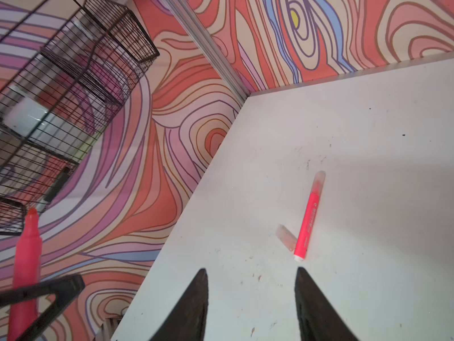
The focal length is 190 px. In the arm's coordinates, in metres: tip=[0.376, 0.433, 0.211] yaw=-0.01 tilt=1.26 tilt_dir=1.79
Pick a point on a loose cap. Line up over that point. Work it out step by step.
Loose cap: at (286, 237)
Going straight down, the gripper lands at: (344, 317)
Offset right in the image ≈ -0.055 m
Offset up in the image ≈ 0.097 m
Image right, in the arm's axes = (cos(yaw), sin(yaw)) = (cos(-0.01), sin(-0.01)) = (1.000, -0.010)
Image up, in the arm's axes = (-sin(yaw), cos(yaw)) = (0.010, 1.000)
Move = offset right × image right + offset up × image up = -0.055 × (1.000, -0.010) + 0.097 × (0.010, 1.000) = (-0.054, 0.098) m
Goal = tip + move = (0.376, 0.433) + (-0.054, 0.098) = (0.322, 0.531) m
Distance to move = √((-0.054)² + 0.098²) = 0.112 m
Lined up already (within 0.02 m)? 0.112 ≥ 0.02, so no
